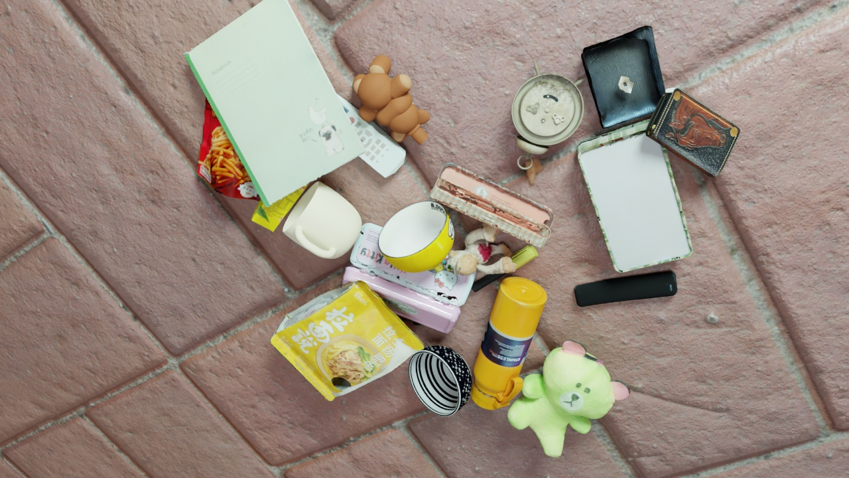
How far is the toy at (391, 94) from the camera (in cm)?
86.3
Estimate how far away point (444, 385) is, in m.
1.017
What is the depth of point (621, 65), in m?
0.784
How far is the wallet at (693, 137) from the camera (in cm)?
78.9
